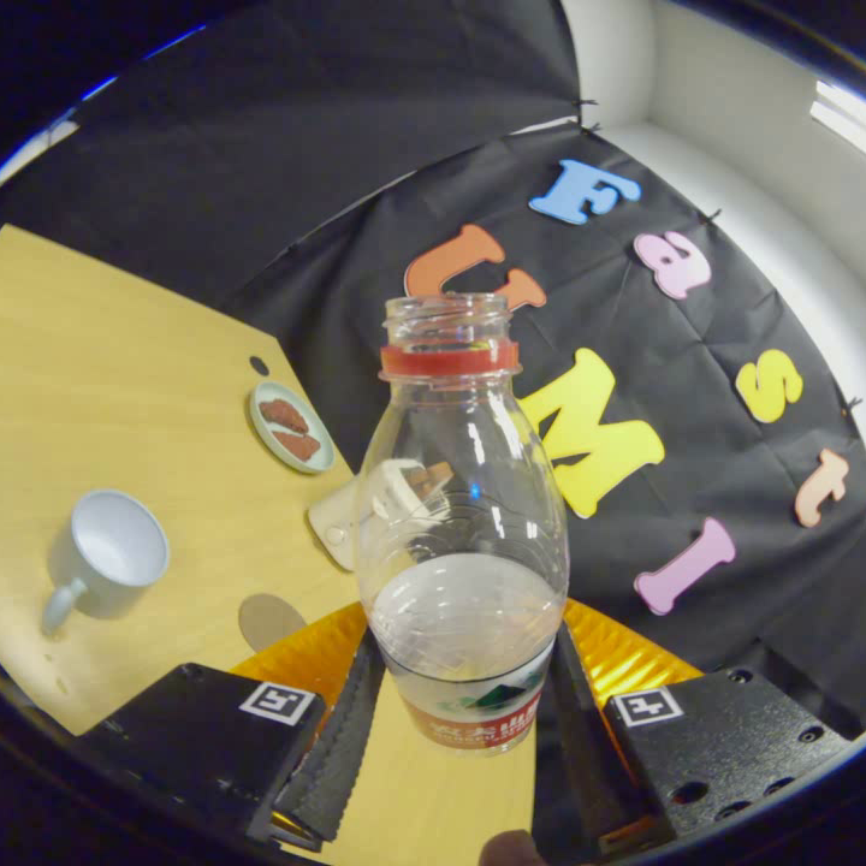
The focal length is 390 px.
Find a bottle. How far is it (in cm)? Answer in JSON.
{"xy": [463, 539], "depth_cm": 8.9}
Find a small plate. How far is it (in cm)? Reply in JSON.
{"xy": [271, 392], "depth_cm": 68.7}
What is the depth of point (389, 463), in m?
0.09
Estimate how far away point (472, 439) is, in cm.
9.0
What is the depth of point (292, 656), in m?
0.09
